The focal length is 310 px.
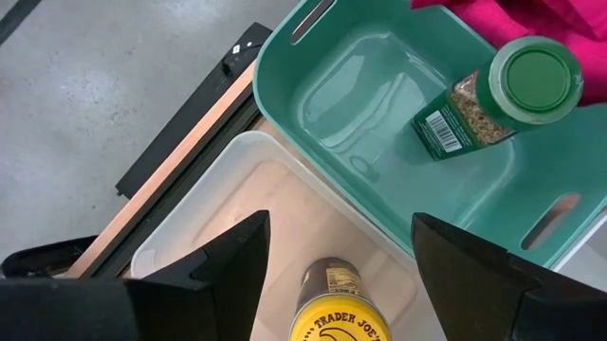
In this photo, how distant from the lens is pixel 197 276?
6.2 cm

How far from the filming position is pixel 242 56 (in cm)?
59.2

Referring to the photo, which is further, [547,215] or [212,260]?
[547,215]

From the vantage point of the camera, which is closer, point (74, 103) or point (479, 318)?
point (479, 318)

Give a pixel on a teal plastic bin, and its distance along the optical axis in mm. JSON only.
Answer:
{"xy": [380, 104], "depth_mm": 254}

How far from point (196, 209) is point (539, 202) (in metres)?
0.243

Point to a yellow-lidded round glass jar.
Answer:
(339, 311)

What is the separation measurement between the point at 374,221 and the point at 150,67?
1211 mm

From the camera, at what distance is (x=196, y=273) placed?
63 millimetres

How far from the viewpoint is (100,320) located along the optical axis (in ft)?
0.117

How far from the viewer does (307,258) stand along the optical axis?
251mm

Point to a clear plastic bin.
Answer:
[205,223]

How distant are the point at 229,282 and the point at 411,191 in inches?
8.20

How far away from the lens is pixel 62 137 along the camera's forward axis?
3.684 ft

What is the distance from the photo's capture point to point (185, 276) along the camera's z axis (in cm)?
6.2

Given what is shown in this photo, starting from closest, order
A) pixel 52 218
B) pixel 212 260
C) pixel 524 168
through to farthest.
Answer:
pixel 212 260 → pixel 524 168 → pixel 52 218

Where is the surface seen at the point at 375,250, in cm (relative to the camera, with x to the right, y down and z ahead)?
(5.6, 6.2, 24.9)

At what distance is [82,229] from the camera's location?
110.1 centimetres

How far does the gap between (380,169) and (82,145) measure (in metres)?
1.244

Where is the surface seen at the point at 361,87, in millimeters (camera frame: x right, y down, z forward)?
(46, -72, 255)
